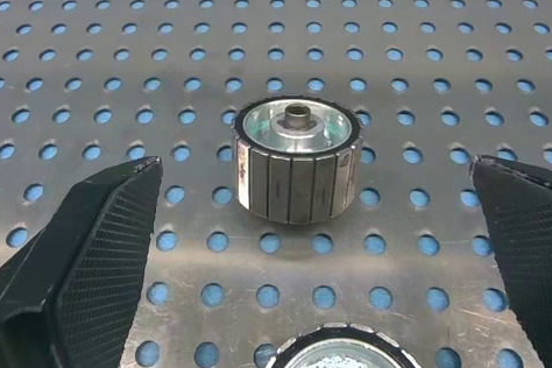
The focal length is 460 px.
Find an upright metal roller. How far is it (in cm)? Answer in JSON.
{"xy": [297, 160], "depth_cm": 12.8}
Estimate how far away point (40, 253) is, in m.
0.07
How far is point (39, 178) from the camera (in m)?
0.17
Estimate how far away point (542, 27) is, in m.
0.21
